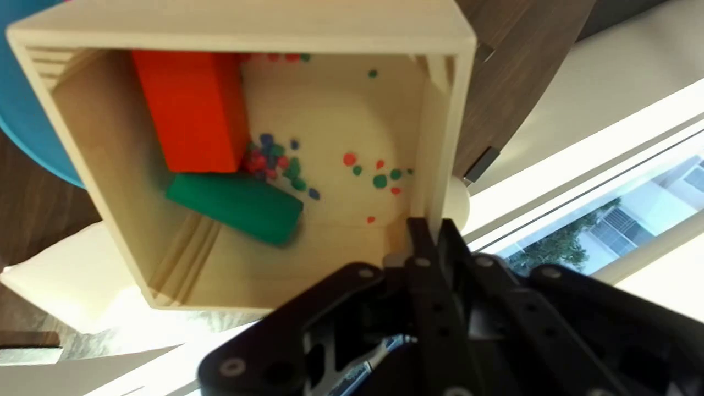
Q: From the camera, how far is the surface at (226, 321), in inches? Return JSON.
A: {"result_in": 20}
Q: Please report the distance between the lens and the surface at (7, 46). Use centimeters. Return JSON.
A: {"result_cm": 19}
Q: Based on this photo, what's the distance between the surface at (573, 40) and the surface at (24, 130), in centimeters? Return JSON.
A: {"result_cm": 48}
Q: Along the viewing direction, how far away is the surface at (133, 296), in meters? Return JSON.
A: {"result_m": 0.39}
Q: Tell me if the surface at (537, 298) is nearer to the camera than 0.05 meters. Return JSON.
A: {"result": false}
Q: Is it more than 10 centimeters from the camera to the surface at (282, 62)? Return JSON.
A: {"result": true}
